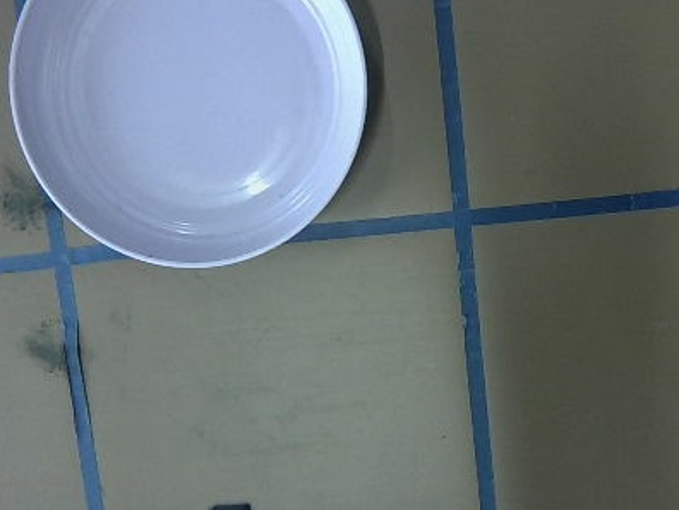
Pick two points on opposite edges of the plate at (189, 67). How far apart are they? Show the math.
Actual span ≈ 19.9 cm
Opposite edges: (9, 83), (366, 83)
Apparent span = 366 - 9 = 357 px
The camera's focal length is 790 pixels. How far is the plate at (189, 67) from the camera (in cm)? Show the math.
Depth = focal length * actual span / apparent span = 790 * 19.9 / 357 = 44.0 cm
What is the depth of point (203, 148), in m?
0.463
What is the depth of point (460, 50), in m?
0.453
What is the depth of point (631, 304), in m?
0.463
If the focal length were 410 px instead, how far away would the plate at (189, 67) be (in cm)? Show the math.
Depth = focal length * actual span / apparent span = 410 * 19.9 / 357 = 22.9 cm
